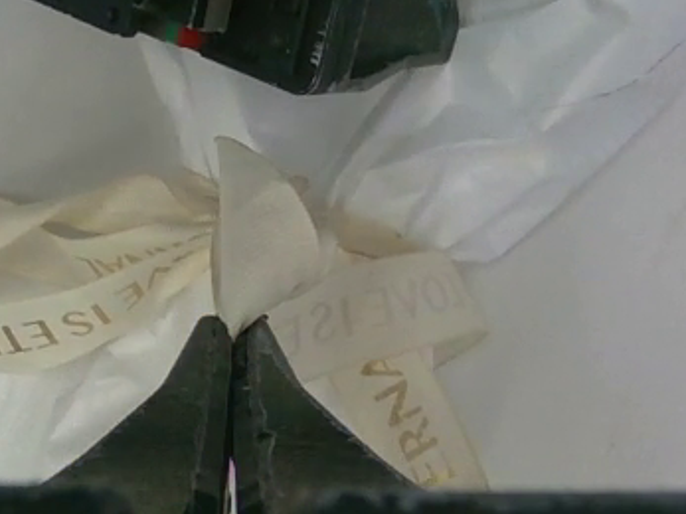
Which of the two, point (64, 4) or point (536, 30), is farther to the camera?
point (536, 30)

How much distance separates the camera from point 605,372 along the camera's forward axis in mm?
285

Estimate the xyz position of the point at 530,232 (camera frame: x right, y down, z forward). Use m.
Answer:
(0.059, -0.008, 0.285)

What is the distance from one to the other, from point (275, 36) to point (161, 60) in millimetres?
112

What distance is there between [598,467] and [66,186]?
7.46 inches

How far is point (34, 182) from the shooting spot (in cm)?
26.1

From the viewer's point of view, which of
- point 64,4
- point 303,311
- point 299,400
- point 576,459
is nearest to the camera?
point 299,400

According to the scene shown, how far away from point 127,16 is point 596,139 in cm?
16.5

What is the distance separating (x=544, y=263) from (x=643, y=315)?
3.6cm

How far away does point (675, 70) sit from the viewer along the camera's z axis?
29.5 centimetres

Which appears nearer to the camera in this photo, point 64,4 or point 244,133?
point 64,4

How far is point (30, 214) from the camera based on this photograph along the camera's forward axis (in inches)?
9.48

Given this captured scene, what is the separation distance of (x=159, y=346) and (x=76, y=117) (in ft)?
0.260

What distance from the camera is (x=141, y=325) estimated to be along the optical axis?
0.247 m

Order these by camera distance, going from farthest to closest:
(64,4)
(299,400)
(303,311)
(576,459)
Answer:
(576,459)
(303,311)
(64,4)
(299,400)

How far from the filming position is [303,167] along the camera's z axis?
25.9 centimetres

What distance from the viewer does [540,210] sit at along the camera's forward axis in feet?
0.923

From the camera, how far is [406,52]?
212 mm

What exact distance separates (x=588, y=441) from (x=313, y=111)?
0.135 metres

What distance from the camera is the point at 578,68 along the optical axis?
0.262 meters

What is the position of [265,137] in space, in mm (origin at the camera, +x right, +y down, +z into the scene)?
(-24, -36, 255)

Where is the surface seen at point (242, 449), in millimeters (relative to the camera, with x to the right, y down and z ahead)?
(-11, 20, 90)

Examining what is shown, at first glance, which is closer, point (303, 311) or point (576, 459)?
point (303, 311)
